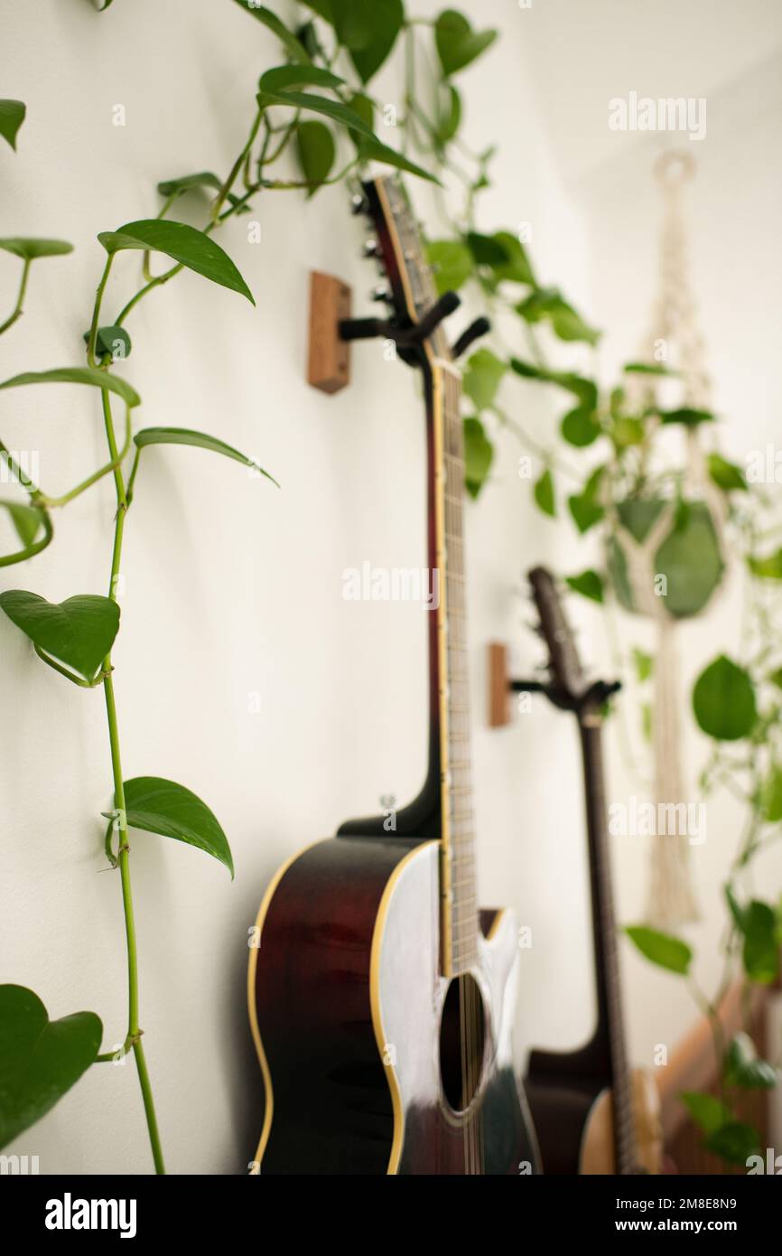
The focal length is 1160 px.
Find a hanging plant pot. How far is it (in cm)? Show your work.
Location: (670, 557)
Opposite edges: (617, 510), (711, 595)
Apparent size = sqrt((711 - 617)^2 + (595 - 510)^2) = 127 px
Physical size: about 15.7 cm
Distance = focal length * physical size / apparent size = 1160 * 15.7 / 127 = 143.4 cm
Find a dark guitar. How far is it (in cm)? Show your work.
Location: (407, 895)
Opposite edges: (385, 1166), (399, 186)
Apparent size = sqrt((399 - 385)^2 + (1166 - 186)^2) = 980 px
Physical size: about 70.0 cm
Distance = focal length * physical size / apparent size = 1160 * 70.0 / 980 = 82.9 cm
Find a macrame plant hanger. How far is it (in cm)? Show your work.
Location: (694, 385)
Opposite edges: (669, 924), (675, 152)
Apparent size = sqrt((675 - 669)^2 + (924 - 152)^2) = 772 px
Physical size: about 111.7 cm
Distance = focal length * physical size / apparent size = 1160 * 111.7 / 772 = 167.8 cm
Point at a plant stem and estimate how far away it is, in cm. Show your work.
Location: (121, 811)
Opposite edges: (108, 397), (158, 1169)
Apparent size = sqrt((158 - 108)^2 + (1169 - 397)^2) = 774 px
Physical size: about 45.8 cm
Distance = focal length * physical size / apparent size = 1160 * 45.8 / 774 = 68.6 cm
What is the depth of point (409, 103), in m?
1.16
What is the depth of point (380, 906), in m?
0.79
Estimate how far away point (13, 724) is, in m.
0.68
